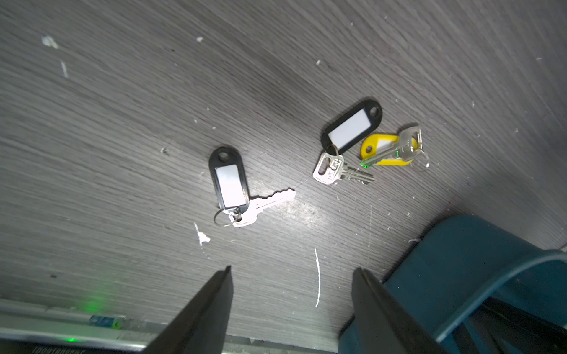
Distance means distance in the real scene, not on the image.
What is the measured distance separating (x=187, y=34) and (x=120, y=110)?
2.22 inches

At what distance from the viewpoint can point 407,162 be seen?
0.161 m

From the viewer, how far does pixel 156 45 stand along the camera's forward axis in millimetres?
106

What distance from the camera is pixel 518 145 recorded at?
7.13 inches

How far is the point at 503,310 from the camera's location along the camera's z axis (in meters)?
0.165

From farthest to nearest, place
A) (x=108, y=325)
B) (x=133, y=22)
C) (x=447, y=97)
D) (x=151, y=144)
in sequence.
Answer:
(x=108, y=325), (x=447, y=97), (x=151, y=144), (x=133, y=22)

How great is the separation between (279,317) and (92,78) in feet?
0.781

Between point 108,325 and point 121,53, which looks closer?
point 121,53

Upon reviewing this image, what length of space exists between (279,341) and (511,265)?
0.727ft

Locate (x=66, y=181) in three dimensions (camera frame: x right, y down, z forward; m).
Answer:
(-0.137, 0.006, 0.123)

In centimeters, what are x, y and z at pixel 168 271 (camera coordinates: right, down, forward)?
(-9.7, 7.7, 16.2)

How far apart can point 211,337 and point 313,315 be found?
0.177 meters

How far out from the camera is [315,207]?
0.540ft

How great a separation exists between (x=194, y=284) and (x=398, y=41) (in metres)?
0.233

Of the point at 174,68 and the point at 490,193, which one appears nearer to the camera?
the point at 174,68

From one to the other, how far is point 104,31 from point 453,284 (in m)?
0.275

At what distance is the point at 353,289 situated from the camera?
0.320ft

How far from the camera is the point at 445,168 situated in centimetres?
17.5

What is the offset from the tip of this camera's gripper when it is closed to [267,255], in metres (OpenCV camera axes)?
(-0.017, 0.019, 0.079)

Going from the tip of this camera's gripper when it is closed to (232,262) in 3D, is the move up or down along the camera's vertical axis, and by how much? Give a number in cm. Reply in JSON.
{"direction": "down", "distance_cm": 2.3}

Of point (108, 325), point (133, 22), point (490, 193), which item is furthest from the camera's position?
point (490, 193)

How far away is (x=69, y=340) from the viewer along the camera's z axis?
165 millimetres

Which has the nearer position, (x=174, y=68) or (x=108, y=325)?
(x=174, y=68)

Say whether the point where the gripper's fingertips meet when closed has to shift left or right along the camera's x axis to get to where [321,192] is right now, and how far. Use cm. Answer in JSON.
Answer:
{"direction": "right", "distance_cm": 2.8}

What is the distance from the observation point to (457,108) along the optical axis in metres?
0.155

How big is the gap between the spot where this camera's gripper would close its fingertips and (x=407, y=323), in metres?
0.050

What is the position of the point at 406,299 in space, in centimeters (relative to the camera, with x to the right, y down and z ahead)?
(11.1, 11.1, 18.3)
